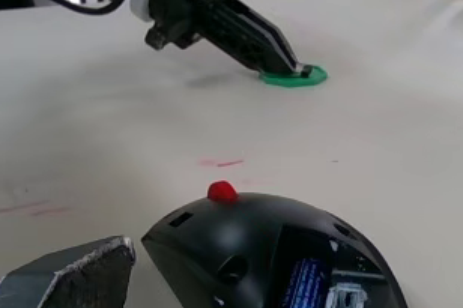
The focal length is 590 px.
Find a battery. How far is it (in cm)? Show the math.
Position in the image: (305, 289)
Edges: (283, 296), (320, 307)
Size in the image = √((320 - 283)² + (307 - 296)²) = 39 px
Actual size ≈ 1.1 cm
Depth = focal length · actual size / size in the image = 590 · 1.1 / 39 = 16.6 cm
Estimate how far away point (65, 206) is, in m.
0.268
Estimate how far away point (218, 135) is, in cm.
33.7
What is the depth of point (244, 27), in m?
0.410
